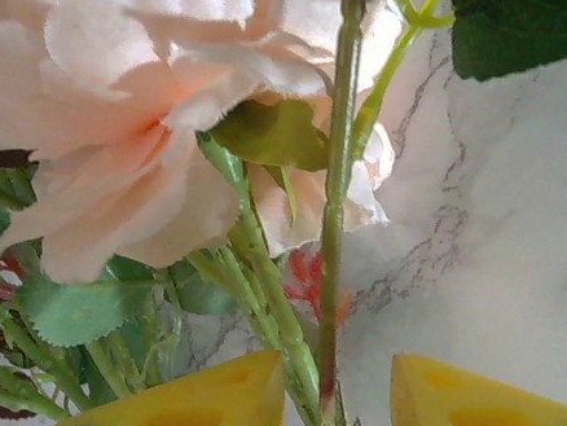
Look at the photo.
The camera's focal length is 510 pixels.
Operator: Not the pixel distance, the real one: how far is the pink bloom seen at (117, 87) from point (127, 66)? Roughly is fine.
Robot: 4 millimetres
Operator: How far from the camera would you say the pink bloom seen at (117, 87) is?
(A) 78 millimetres (B) 156 millimetres
Robot: A
Operator: how much behind point (92, 36) is point (465, 185)
Roughly is fine.
Robot: 28 millimetres
